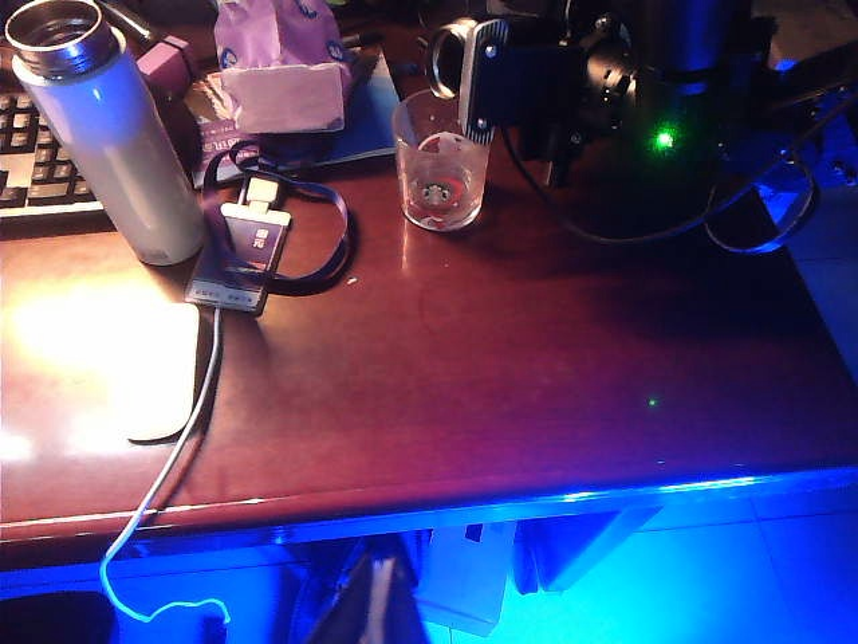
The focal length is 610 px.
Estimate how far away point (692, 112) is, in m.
0.370
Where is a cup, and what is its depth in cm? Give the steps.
Pixel: (443, 164)
Opposite edges: (398, 164), (487, 155)
Span in pixels = √((487 - 398)² + (164 - 155)²) = 89 px
True span ≈ 7.1 cm
Distance from the camera = focal length · true span / span in pixels = 610 · 7.1 / 89 = 48.7 cm
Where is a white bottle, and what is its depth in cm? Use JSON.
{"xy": [73, 63], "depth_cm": 35.6}
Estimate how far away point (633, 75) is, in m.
0.386
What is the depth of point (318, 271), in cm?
49.9
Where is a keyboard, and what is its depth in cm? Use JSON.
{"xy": [43, 184], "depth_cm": 52.6}
